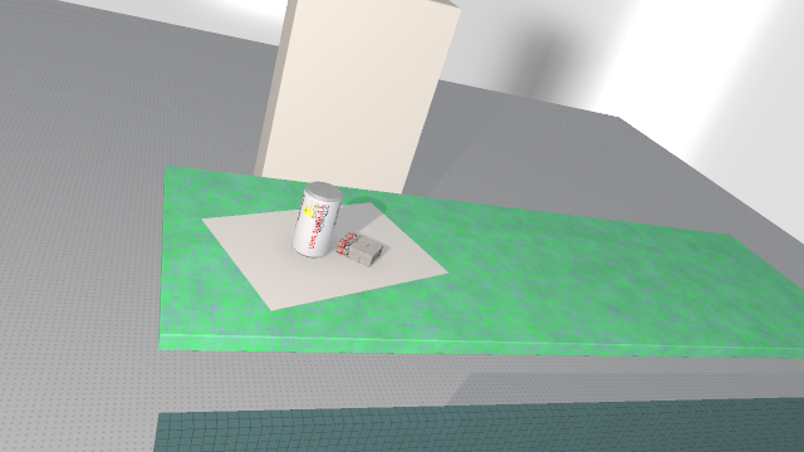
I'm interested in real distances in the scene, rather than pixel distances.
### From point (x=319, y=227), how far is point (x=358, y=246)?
around 10 centimetres

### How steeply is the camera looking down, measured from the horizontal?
around 27°

